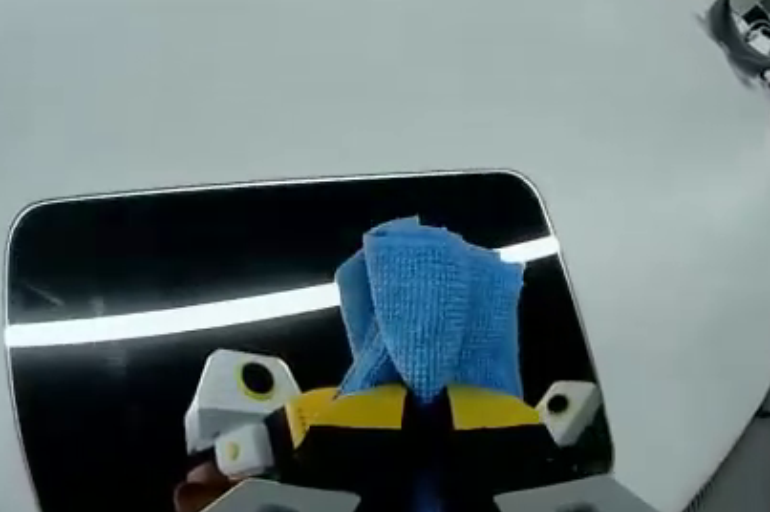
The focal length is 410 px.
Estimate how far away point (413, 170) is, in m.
0.18
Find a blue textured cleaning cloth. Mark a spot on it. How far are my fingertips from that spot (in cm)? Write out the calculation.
Where the fingertips would meet: at (409, 376), depth ~ 12.4 cm
Blue textured cleaning cloth: at (428, 298), depth ~ 12.3 cm
Ahead = object depth - fingertip depth = 12.3 - 12.4 = -0.1 cm
Right of the fingertips ~ 0.6 cm
Down from the fingertips ~ -2.6 cm
Distance = sqrt(ahead**2 + right**2 + down**2) = sqrt((-0.1)**2 + 0.6**2 + (-2.6)**2) = 2.7 cm
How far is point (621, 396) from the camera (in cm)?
17.4
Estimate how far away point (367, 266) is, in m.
0.13
